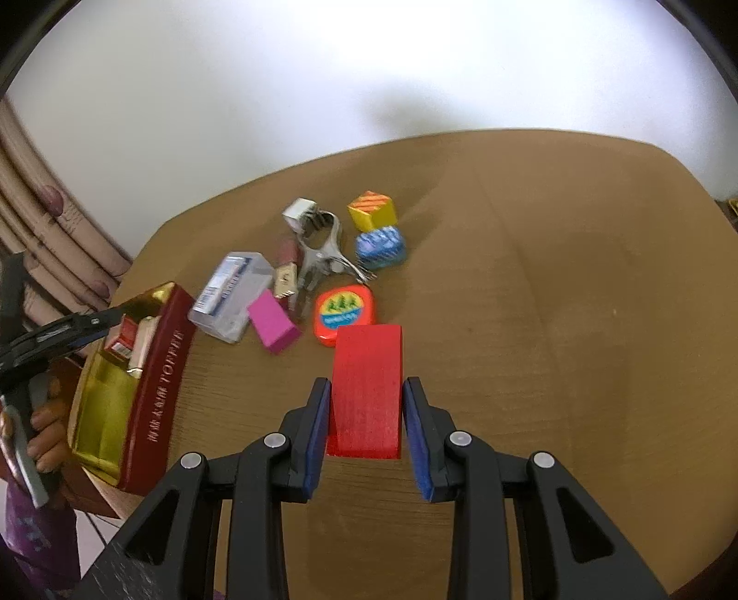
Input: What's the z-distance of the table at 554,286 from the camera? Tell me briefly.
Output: 0.177 meters from the camera.
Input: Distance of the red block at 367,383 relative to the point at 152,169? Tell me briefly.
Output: 0.699 meters
